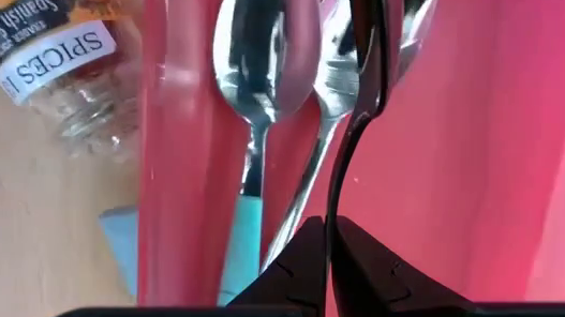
[request] From the camera's point of view, which is nearer: the printed label @ (77, 45) or the spoon @ (267, 33)?
[reply] the printed label
[request] How big is the printed label @ (77, 45) along its longest side (mm)? Roughly is fine.
[reply] about 30 mm
